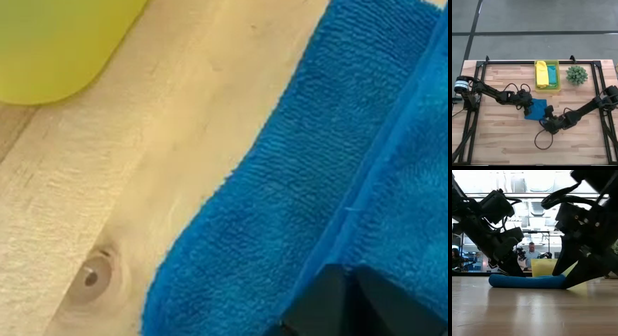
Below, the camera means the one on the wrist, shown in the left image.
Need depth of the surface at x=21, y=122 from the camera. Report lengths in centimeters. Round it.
Looks like 11 cm.

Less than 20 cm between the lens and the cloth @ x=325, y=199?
yep

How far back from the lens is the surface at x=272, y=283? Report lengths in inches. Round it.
Roughly 4 in from the viewpoint.

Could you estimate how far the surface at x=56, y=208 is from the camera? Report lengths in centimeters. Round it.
10 cm.

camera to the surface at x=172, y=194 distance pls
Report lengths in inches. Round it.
About 4 in.

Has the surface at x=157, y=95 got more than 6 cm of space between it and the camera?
yep

